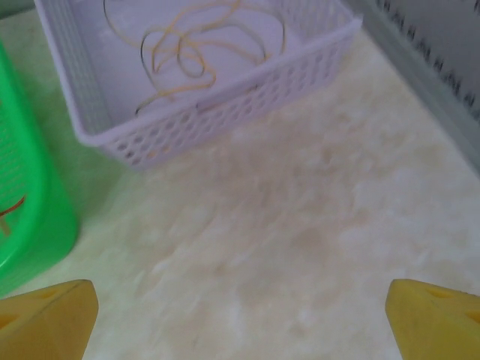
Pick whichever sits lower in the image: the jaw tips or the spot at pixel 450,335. The spot at pixel 450,335 is lower in the image.
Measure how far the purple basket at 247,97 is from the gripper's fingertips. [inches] Close to 8.1 in.
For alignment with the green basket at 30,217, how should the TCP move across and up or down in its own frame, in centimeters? The alignment correction needed for the green basket at 30,217 in the end effector's frame is 13.2 cm left and 2.7 cm down.
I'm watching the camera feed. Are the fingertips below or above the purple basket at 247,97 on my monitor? The fingertips appear below the purple basket at 247,97 in the picture.
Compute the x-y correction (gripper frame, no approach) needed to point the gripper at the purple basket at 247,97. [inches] The gripper should go 0.3 in right and 1.0 in up.
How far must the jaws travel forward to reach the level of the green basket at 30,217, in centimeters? Looks like 8.8 cm.
